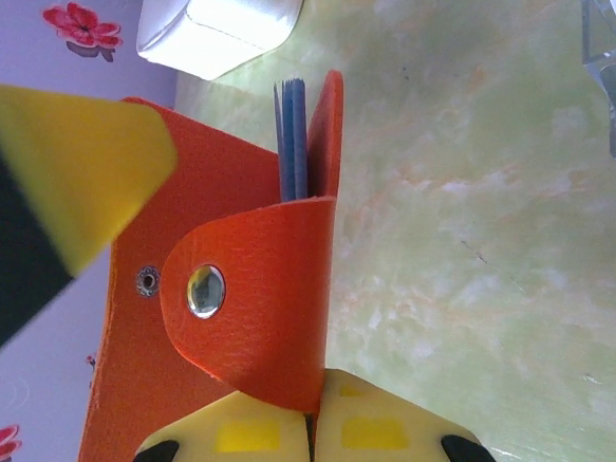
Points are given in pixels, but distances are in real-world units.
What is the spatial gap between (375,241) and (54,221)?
21.1 centimetres

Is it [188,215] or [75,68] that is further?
[75,68]

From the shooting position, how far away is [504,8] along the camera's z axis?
20.6cm

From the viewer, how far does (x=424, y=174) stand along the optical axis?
0.236 m

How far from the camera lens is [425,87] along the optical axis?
24.3 centimetres

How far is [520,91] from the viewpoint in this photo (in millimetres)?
194

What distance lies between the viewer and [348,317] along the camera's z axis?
0.903ft

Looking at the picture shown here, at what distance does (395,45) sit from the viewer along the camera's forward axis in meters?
0.267

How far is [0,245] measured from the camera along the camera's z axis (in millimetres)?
66

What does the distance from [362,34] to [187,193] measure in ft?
0.784

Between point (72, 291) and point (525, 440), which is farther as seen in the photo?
point (72, 291)

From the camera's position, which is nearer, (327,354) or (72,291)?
(327,354)

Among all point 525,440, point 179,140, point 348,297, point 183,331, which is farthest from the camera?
point 348,297

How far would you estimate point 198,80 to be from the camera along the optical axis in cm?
59.0

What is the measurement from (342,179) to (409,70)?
8.4 cm

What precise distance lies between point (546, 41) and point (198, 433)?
0.211m

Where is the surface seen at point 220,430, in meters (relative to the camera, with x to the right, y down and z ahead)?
(-0.015, 0.033, 0.068)

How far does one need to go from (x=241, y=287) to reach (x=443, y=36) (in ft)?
0.728

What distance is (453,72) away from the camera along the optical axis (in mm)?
227

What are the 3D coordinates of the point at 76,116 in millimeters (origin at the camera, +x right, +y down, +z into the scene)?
(-43, -21, 75)

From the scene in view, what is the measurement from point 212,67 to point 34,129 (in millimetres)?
458

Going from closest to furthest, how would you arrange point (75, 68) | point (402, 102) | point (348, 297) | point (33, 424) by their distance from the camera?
point (402, 102), point (348, 297), point (33, 424), point (75, 68)

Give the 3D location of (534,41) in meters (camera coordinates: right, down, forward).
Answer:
(0.106, -0.088, 0.192)
